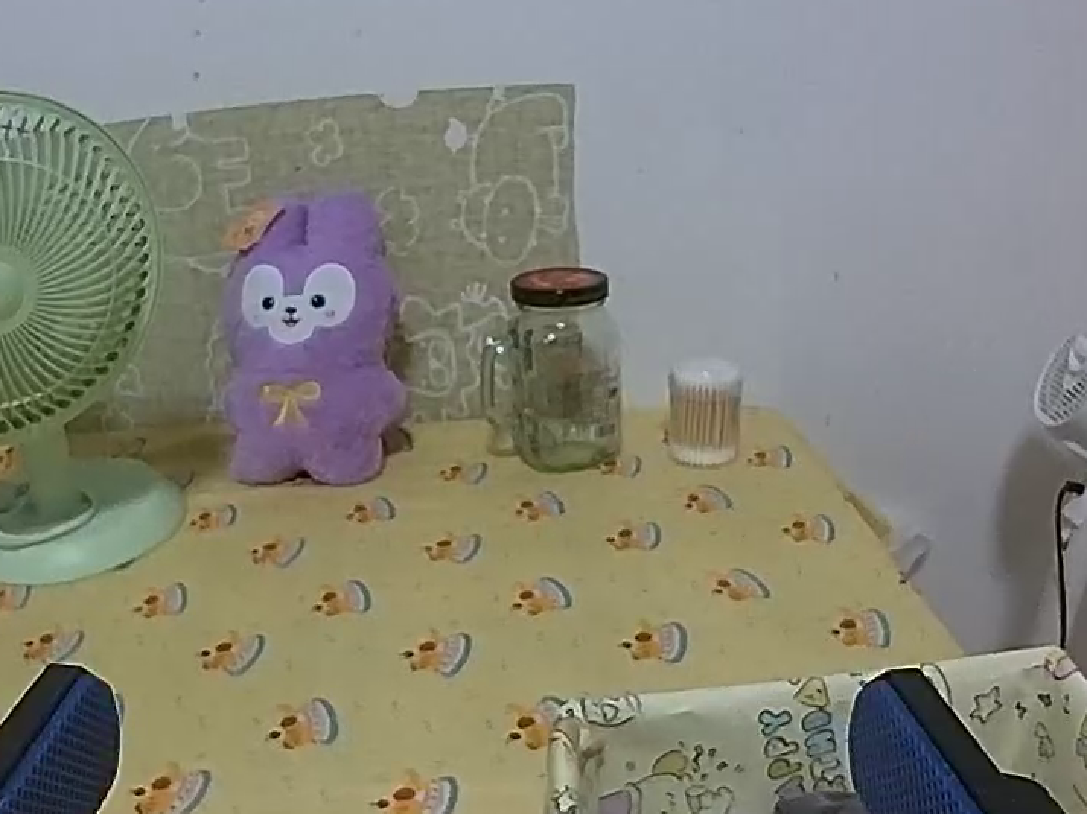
With respect to the image's vertical axis, is the purple plush bunny at x=315, y=347 displaced down or up from the green cartoon-print board at x=475, y=177?
Options: up | down
down

Is the 2 inches finger gap wide enough to fit the purple plush bunny at x=315, y=347?
Options: Yes | No
No

